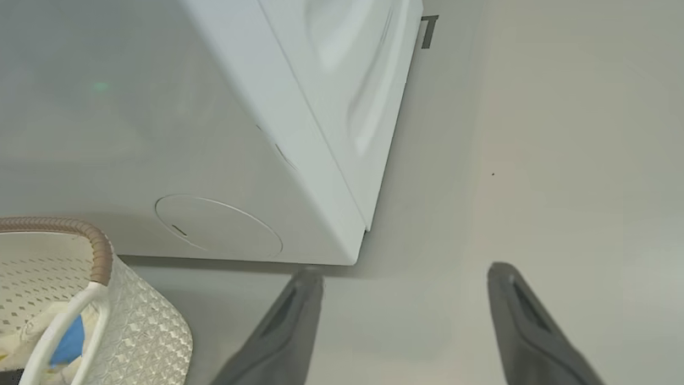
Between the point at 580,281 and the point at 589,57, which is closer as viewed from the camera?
the point at 580,281

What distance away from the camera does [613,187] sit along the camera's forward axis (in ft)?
1.227

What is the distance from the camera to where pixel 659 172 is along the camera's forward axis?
36.8 centimetres

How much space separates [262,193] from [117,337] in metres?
0.151

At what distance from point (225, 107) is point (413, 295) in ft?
0.754

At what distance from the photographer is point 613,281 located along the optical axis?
0.320 metres

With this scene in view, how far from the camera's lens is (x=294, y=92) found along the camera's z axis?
287 mm

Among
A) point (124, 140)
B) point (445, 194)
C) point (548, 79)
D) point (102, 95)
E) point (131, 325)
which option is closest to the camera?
point (102, 95)

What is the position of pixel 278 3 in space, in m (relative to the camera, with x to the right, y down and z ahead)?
(-0.038, -0.114, 0.269)

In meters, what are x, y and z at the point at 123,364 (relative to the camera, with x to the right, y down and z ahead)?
(-0.163, 0.129, 0.326)

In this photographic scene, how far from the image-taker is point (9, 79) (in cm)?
27.5

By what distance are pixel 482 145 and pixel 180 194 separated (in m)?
0.308

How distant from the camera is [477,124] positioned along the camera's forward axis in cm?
48.0

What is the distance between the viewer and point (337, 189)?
34.6cm

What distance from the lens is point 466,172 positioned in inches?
17.41

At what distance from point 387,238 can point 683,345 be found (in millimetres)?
270

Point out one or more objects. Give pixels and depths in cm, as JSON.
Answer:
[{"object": "white washing machine", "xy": [288, 48], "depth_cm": 27.9}, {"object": "basket", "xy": [126, 343], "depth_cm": 33.3}, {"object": "round cover", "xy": [215, 223], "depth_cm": 37.8}]

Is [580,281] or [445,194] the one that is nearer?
[580,281]
